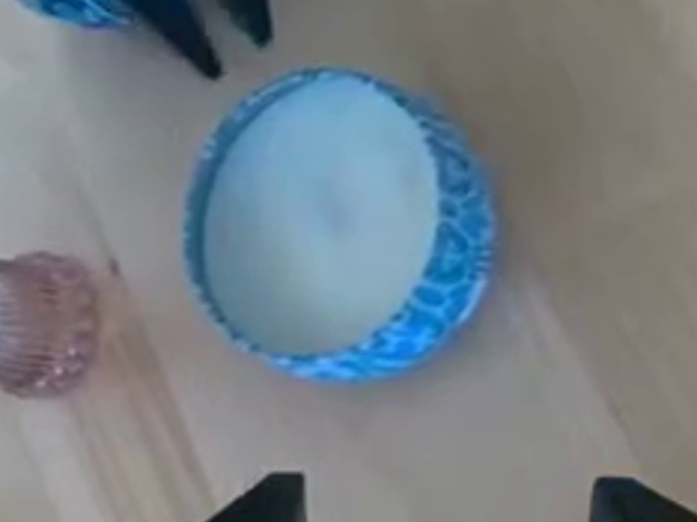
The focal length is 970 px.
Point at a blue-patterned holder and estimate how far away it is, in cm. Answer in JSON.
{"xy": [448, 293], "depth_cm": 18.6}
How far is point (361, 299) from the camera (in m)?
0.186
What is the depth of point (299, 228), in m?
0.193
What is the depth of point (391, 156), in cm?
18.4
